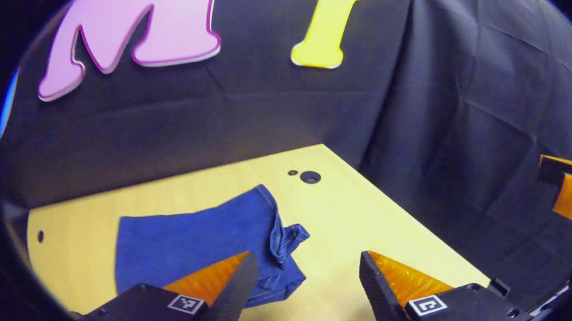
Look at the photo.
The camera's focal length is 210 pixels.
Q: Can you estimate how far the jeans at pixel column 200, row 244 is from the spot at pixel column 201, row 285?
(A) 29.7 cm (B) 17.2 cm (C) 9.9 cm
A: A
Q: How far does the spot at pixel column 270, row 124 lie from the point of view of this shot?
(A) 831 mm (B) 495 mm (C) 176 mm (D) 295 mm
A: B
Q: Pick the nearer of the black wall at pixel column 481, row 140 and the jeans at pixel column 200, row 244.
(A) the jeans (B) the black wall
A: A
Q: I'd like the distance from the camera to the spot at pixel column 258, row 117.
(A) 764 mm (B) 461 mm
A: B
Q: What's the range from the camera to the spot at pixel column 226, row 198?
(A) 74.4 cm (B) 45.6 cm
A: B
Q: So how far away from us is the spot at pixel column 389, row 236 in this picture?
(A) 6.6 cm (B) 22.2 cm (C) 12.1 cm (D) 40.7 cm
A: D
